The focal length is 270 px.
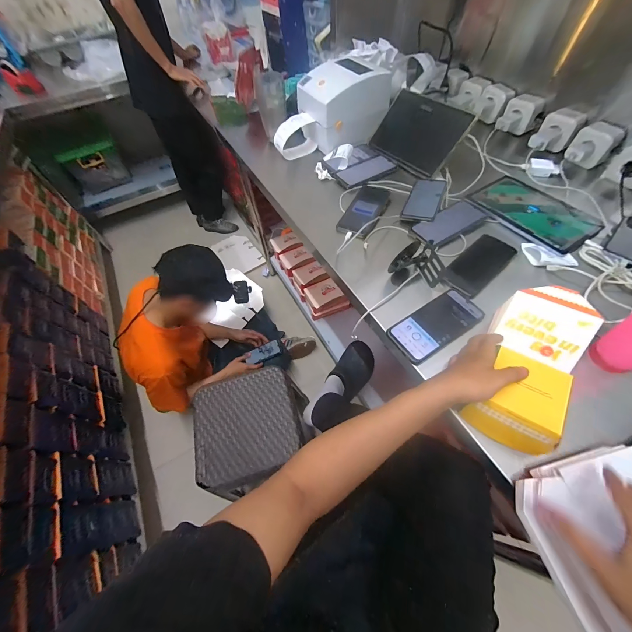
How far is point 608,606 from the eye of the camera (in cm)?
26.7

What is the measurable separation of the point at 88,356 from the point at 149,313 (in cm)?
54.9

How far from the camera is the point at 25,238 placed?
1126 mm

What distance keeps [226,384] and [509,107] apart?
124.3cm

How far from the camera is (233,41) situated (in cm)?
173.2

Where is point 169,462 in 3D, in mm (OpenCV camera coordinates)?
(-727, 729, 1351)

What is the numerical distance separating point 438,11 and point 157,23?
1.30 meters

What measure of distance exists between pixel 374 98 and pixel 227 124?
24.67 inches

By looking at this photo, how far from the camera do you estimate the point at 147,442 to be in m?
1.34

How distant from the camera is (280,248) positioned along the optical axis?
1.52m

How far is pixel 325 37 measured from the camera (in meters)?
1.09

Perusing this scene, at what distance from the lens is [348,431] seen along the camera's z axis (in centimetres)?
35.7

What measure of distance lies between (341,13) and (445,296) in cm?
120.4

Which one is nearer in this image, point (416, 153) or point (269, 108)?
point (416, 153)

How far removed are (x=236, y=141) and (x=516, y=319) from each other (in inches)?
47.56

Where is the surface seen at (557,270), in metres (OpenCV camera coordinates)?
(0.503, -0.095, 0.567)

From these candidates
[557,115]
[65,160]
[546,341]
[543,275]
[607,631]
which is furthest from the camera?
[65,160]

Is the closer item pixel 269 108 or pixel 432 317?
pixel 432 317

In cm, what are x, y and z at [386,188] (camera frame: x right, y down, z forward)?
(18.7, -33.9, 72.2)

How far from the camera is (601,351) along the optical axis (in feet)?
1.46

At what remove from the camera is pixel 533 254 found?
0.58 m

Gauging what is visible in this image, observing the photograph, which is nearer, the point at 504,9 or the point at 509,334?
the point at 509,334

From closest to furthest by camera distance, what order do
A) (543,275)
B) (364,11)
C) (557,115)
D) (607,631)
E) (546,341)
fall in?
(607,631) < (546,341) < (543,275) < (557,115) < (364,11)
